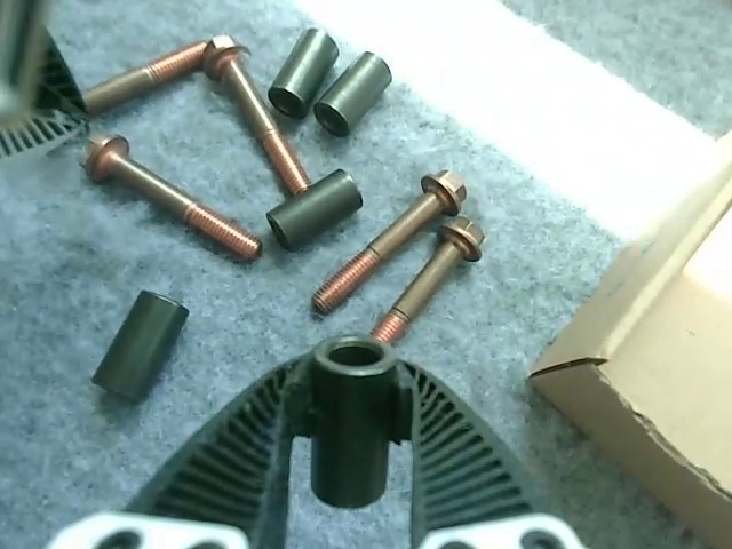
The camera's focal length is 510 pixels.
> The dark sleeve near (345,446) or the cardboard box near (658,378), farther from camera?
cardboard box
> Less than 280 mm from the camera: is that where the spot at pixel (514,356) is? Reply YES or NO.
YES
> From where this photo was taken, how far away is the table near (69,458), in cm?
17.0
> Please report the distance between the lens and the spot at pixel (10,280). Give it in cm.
18.5
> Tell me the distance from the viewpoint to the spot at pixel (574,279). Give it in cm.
21.2
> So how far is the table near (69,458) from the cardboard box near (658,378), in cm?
21.4
